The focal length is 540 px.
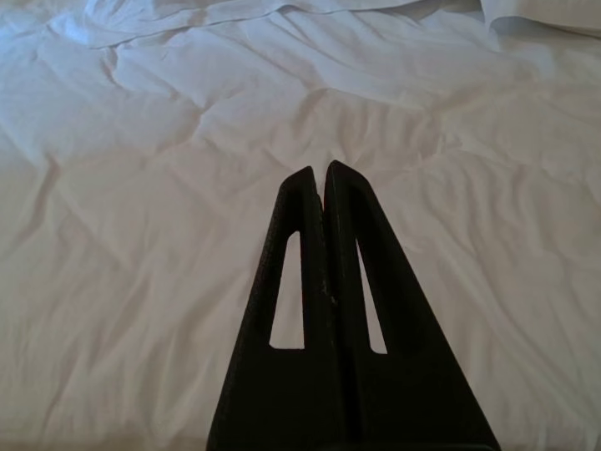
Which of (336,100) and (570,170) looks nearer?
(570,170)

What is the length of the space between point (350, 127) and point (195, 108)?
20.0cm

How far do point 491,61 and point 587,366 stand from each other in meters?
0.473

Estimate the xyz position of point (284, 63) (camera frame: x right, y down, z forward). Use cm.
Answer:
(-2.4, -23.2, 76.1)

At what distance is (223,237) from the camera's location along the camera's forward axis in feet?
1.707

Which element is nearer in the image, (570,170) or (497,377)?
(497,377)

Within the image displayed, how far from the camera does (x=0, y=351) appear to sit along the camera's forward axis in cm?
44.3

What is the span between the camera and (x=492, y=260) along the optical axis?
0.507 m

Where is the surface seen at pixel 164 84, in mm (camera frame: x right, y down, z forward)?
(-189, -194, 723)

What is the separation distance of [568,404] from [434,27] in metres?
0.608

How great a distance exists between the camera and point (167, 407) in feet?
1.396

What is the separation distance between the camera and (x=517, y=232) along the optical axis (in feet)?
1.749

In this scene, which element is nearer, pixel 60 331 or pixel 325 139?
pixel 60 331

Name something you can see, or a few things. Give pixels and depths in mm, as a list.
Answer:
- white duvet (71, 233): 523 mm

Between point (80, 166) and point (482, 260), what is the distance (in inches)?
17.26

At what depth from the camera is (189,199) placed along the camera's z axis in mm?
559

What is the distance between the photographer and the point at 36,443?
1.372ft

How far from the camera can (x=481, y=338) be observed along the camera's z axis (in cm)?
45.3
